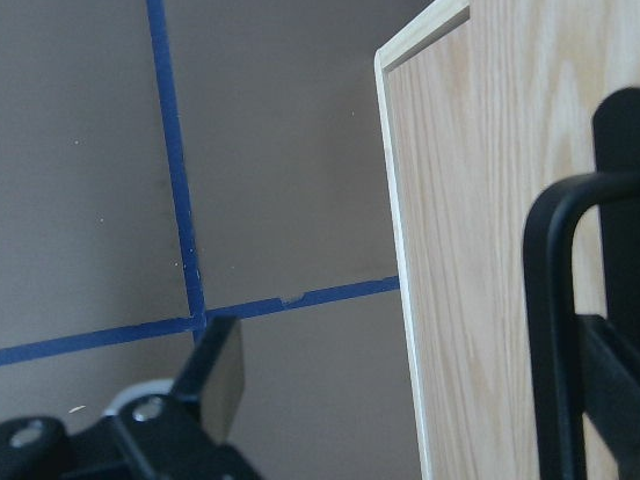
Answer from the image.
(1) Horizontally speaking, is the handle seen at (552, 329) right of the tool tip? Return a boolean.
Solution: true
